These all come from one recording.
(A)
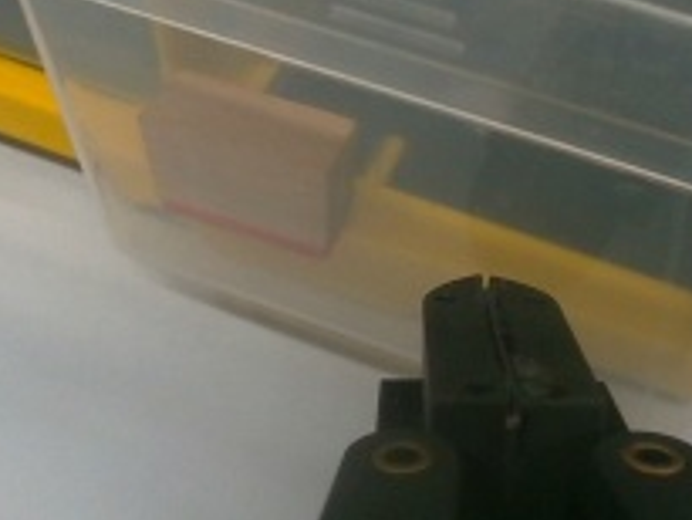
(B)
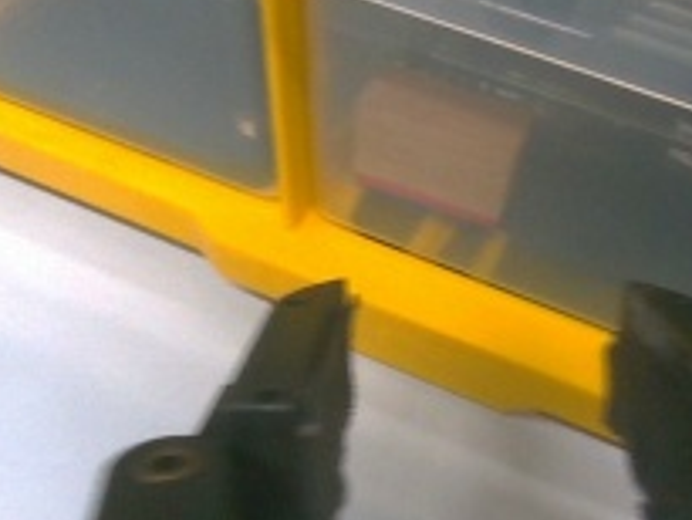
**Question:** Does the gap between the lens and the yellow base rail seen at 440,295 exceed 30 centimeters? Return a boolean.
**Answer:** false

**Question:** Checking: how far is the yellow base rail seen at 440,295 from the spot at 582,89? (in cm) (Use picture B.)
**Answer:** 5.7

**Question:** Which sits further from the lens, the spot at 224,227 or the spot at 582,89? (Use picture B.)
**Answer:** spot at 224,227

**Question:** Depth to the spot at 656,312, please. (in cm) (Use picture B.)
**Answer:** 9.0

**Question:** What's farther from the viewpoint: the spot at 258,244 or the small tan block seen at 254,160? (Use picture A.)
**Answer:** spot at 258,244

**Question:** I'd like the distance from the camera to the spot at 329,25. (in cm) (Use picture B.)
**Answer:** 12.6

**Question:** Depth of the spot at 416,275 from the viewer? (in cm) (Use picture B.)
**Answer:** 15.8

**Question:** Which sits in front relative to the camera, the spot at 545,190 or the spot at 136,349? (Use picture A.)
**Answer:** spot at 545,190

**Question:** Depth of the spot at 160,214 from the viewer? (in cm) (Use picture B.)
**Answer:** 17.9

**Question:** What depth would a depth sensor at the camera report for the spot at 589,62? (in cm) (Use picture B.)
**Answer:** 9.9

